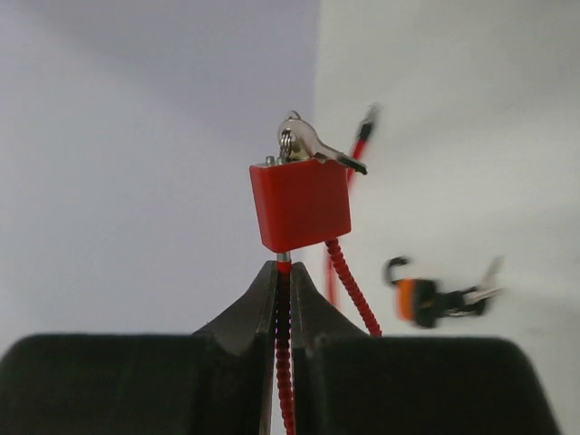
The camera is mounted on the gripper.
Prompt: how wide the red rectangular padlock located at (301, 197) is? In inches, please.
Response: roughly 1.3 in

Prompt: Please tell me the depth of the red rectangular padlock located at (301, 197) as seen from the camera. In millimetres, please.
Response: roughly 122 mm

